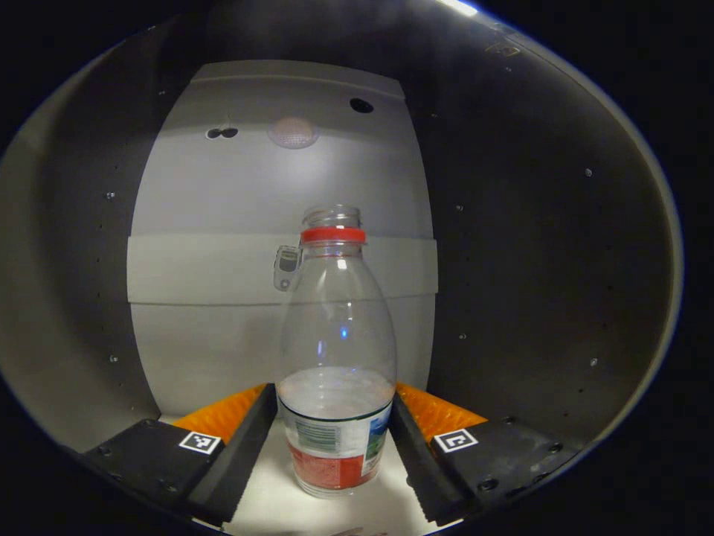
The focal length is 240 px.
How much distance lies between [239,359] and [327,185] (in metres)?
0.23

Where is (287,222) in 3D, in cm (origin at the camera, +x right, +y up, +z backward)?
(-7.1, 5.3, -23.3)

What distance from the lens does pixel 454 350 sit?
0.863 ft

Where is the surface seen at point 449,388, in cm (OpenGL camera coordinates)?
(12.6, -17.6, -25.7)

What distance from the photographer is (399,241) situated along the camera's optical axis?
0.901 ft

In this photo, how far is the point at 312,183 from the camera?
24.4cm

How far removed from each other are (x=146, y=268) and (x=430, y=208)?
0.35 metres

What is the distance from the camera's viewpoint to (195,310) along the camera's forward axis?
0.622 ft

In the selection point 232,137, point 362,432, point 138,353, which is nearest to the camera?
point 362,432

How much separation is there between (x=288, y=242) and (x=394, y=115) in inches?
11.08

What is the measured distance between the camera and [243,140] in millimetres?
217

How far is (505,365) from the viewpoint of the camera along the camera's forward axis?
18.6 cm

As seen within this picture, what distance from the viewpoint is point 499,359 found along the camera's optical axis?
0.641ft

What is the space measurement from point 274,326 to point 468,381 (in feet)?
0.77

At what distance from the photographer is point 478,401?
0.678ft

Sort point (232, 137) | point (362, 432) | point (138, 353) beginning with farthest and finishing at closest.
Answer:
point (232, 137) → point (138, 353) → point (362, 432)

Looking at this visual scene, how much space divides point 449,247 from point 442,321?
10.6 centimetres

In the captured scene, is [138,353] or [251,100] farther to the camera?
[251,100]

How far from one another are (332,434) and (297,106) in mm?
380

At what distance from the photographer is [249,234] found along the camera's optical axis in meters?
0.21

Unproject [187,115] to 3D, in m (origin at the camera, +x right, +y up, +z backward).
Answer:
(-0.211, 0.230, -0.186)

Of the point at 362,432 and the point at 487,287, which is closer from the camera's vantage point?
the point at 362,432

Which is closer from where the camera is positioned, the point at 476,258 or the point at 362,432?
the point at 362,432
